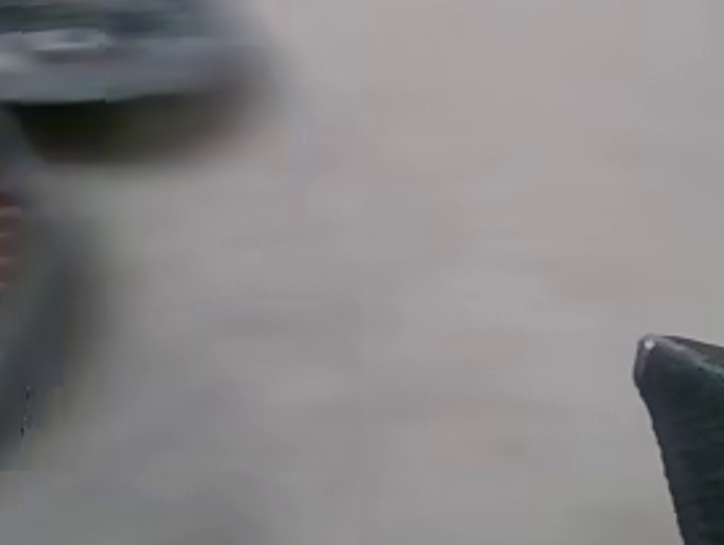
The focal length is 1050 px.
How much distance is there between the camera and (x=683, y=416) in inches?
3.92

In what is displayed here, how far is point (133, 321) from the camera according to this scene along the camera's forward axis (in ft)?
0.603

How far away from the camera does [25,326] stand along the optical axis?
0.179m

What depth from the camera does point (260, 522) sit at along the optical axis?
0.496 ft

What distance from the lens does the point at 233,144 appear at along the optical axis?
21.9 centimetres

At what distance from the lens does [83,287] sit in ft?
0.618

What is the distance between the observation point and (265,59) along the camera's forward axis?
23.9 cm

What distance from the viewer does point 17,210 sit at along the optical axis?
190mm

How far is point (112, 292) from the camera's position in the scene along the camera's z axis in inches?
7.40
